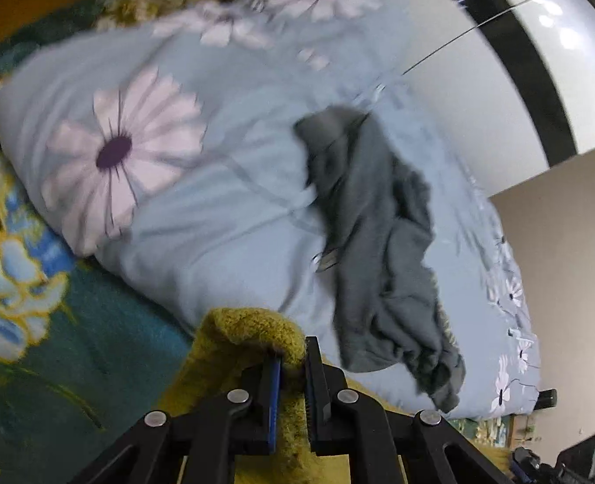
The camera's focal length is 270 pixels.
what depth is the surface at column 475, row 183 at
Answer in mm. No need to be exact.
1010
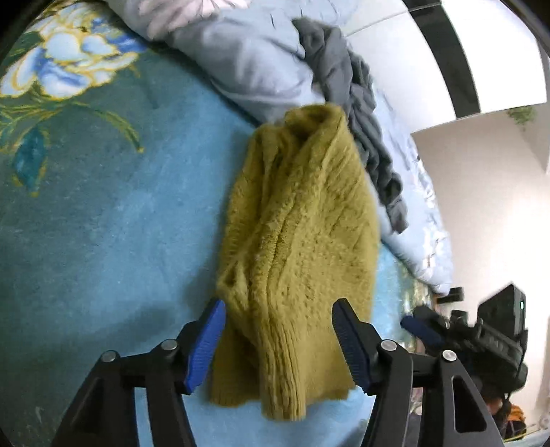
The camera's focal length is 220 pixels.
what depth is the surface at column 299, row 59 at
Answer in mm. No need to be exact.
312
